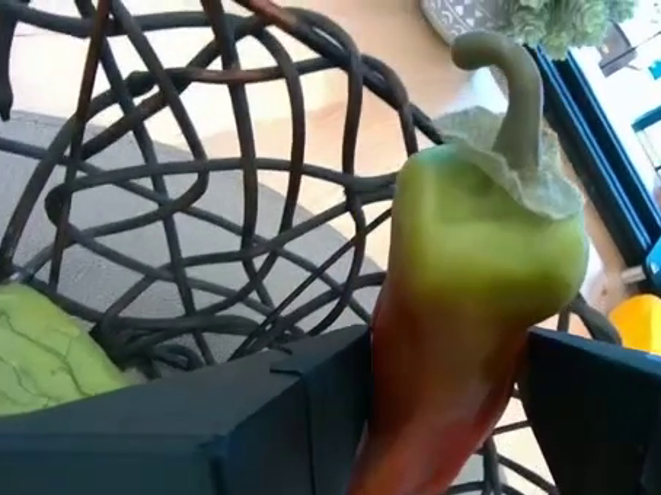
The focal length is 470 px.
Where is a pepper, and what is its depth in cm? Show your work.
Pixel: (478, 277)
Edges: (387, 269), (569, 301)
Span in the image = √((569 − 387)² + (301 − 269)²) = 185 px
Physical span ≈ 3.2 cm
Distance from the camera = focal length × physical span ÷ span in the image = 470 × 3.2 ÷ 185 = 8.1 cm
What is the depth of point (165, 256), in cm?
16.7
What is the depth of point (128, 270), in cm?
15.9
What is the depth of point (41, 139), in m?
0.156
